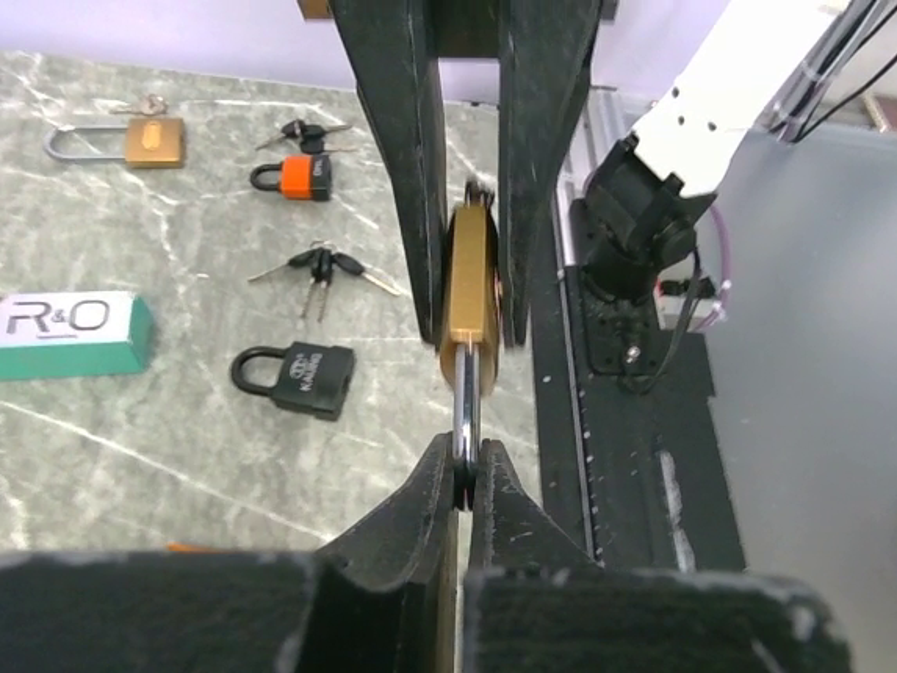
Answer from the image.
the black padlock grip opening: 0.05 m
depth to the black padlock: 0.45 m
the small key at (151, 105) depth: 0.59 m
